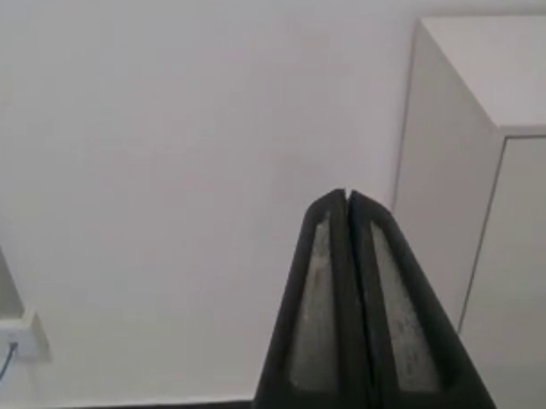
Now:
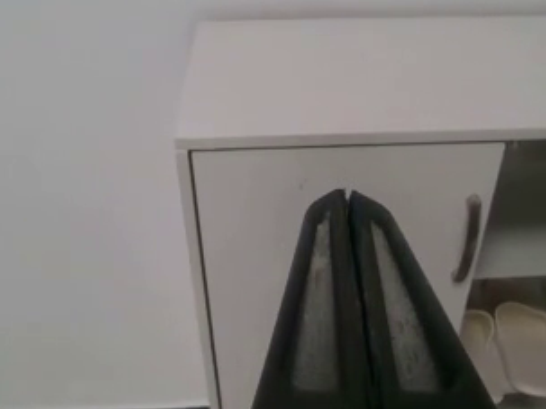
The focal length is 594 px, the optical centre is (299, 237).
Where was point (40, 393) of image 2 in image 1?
[188, 382]
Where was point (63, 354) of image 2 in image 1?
[219, 342]
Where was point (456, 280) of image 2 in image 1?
out of view
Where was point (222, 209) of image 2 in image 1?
[521, 195]
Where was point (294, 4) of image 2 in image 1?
[509, 0]
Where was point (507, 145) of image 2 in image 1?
out of view
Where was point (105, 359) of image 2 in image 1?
[257, 348]
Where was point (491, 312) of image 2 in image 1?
out of view
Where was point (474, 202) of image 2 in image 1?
out of view
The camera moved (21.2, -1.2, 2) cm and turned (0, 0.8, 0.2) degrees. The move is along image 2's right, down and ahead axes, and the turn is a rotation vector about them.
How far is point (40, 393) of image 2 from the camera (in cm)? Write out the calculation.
Same point in image 1: (188, 382)
Lens distortion: small
With the camera's turn undone = (188, 382) rotated by (0, -0.8, -0.2) degrees = (180, 383)
Parallax in x = 180 - 40 = 140 px
Pixels from centre = 180 - 299 = -119 px
Depth = (focal length * move right - pixels from centre * move ahead) / parallax = (594 * 21.2 - (-119) * 2) / 140 = (12592.8 - (-238)) / 140 = 12830.8 / 140 = 91.6 cm
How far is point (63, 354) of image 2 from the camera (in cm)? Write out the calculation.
Same point in image 1: (219, 342)
Lens distortion: small
With the camera's turn undone = (219, 342) rotated by (0, -0.8, -0.2) degrees = (211, 343)
Parallax in x = 211 - 63 = 148 px
Pixels from centre = 211 - 299 = -88 px
Depth = (focal length * move right - pixels from centre * move ahead) / parallax = (594 * 21.2 - (-88) * 2) / 148 = (12592.8 - (-176)) / 148 = 12768.8 / 148 = 86.3 cm
